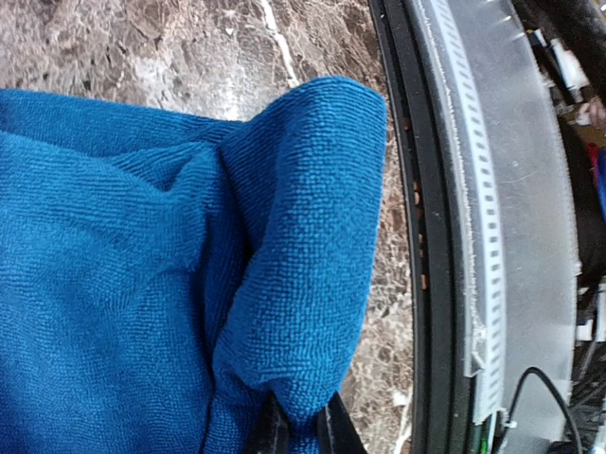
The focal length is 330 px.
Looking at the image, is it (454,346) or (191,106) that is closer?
(191,106)

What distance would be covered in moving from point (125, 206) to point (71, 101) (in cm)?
4.2

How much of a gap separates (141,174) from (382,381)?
14.4 cm

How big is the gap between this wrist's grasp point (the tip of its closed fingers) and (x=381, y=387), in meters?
0.076

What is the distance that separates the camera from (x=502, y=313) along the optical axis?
224 millimetres

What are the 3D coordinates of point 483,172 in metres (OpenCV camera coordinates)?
(0.148, -0.044, 0.224)

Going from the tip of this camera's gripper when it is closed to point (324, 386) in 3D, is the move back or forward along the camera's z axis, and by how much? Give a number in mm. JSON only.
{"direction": "back", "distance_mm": 23}

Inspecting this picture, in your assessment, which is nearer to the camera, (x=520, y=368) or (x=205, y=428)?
(x=205, y=428)

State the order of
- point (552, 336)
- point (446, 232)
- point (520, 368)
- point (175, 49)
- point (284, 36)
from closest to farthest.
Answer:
point (175, 49) < point (284, 36) < point (446, 232) < point (520, 368) < point (552, 336)

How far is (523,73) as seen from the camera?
36.6cm

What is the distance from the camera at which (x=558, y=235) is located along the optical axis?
353 mm

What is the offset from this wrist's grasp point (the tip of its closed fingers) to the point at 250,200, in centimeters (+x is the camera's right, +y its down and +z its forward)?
(-1.5, -6.2, 0.0)

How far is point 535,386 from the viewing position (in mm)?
279

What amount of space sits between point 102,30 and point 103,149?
2.21 inches

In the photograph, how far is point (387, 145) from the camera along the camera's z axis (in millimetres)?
169

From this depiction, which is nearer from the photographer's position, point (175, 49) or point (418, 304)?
point (175, 49)

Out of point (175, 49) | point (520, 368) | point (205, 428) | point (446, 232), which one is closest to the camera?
point (205, 428)

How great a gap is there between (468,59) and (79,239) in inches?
12.66

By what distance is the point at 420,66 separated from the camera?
0.201 metres

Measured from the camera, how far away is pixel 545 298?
0.301m

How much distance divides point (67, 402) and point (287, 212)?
82 millimetres

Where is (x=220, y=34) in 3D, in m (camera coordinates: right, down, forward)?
(-0.033, -0.084, 0.122)

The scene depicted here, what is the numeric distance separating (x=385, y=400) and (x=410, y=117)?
0.165 m

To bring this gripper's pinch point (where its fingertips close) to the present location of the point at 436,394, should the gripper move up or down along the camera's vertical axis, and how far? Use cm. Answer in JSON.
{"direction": "down", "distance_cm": 5.2}

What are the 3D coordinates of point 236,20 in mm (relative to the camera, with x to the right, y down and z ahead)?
(-27, -95, 127)

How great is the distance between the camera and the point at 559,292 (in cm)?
34.2

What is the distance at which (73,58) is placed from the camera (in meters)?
0.089
